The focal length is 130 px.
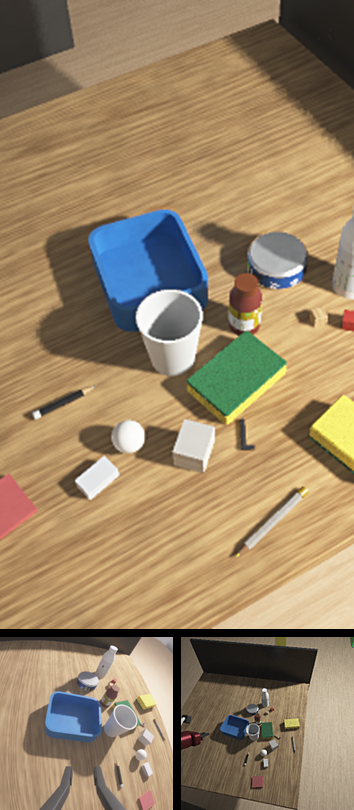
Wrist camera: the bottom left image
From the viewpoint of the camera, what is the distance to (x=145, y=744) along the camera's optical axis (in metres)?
0.449

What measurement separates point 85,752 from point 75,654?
484 millimetres

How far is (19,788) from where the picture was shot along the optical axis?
274mm

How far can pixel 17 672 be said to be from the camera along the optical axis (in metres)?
0.436

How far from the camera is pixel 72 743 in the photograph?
14.88 inches

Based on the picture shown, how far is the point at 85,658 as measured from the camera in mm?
594

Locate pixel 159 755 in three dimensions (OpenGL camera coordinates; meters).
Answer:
(0.300, -0.128, -0.461)

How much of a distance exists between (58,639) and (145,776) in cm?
80.0

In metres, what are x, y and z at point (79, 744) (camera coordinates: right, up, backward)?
(-0.022, -0.062, -0.382)

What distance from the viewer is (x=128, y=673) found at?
0.644 meters

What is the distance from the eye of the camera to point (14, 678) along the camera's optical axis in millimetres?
418

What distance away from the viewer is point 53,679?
46.7 cm

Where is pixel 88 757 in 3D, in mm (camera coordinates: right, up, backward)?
(7, -101, -372)

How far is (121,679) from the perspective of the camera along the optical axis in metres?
0.598
